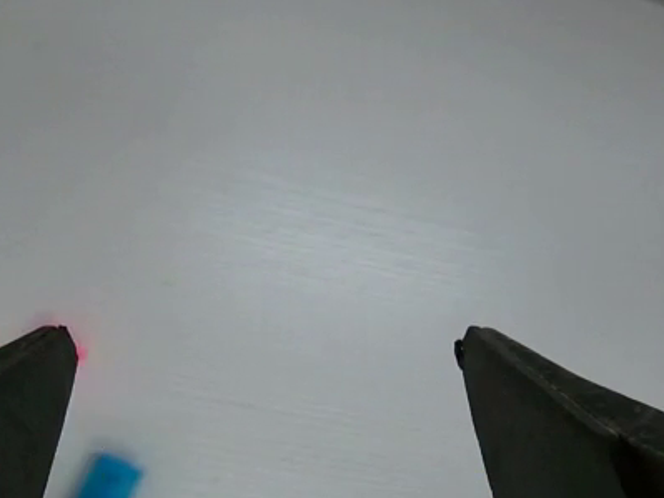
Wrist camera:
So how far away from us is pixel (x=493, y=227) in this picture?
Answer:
approximately 43.2 cm
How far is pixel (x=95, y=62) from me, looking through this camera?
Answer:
approximately 35.7 cm
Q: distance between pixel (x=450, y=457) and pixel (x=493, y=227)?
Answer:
approximately 14.9 cm
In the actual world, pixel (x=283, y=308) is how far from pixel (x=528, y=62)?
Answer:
approximately 24.2 cm
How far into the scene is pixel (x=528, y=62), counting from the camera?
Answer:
approximately 45.6 cm
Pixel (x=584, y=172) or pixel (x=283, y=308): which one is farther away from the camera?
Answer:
pixel (x=584, y=172)
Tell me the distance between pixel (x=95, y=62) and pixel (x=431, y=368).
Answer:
approximately 26.7 cm
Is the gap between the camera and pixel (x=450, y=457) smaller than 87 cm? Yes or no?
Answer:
yes
